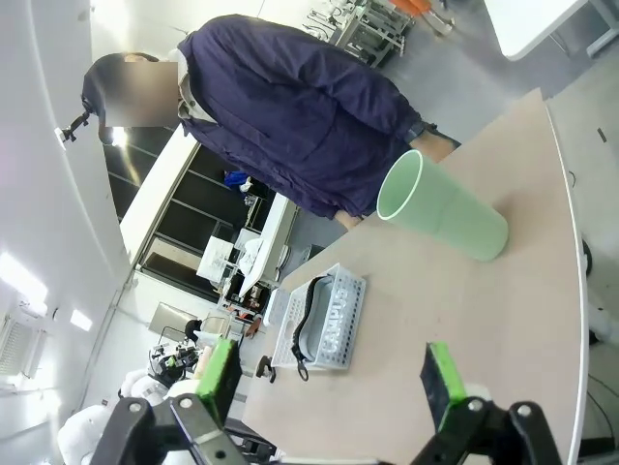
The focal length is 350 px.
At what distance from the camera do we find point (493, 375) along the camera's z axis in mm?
336

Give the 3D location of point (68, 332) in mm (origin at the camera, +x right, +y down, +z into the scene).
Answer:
(-2922, 1111, 3394)

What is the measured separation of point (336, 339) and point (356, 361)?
2.35 inches

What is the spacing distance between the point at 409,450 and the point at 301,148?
0.637 metres

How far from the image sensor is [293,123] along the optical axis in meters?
0.732

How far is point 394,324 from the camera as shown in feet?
1.864

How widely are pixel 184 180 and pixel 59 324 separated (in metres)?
3.128

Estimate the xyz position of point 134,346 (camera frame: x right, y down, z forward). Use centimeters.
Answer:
(-296.0, 178.2, 519.1)

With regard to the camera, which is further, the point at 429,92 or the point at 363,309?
the point at 429,92

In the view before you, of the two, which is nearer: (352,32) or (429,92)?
(429,92)

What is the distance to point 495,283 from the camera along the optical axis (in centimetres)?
39.0

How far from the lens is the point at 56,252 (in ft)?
9.251

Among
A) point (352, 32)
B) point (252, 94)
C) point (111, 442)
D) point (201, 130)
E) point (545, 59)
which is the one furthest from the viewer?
point (352, 32)

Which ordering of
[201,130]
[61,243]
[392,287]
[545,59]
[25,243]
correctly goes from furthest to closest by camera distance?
1. [61,243]
2. [25,243]
3. [545,59]
4. [201,130]
5. [392,287]

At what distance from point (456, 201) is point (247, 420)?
3.531 feet

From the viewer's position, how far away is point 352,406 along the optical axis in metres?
0.572

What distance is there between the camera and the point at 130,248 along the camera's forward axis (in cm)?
520.4

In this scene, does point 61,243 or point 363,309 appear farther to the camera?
point 61,243

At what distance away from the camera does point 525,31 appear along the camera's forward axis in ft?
1.532

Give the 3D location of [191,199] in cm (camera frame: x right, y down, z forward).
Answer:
(-197.3, -68.5, 551.4)

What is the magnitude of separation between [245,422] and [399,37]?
4.865 meters

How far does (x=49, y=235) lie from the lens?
2611 millimetres

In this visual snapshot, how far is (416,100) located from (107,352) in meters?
5.743
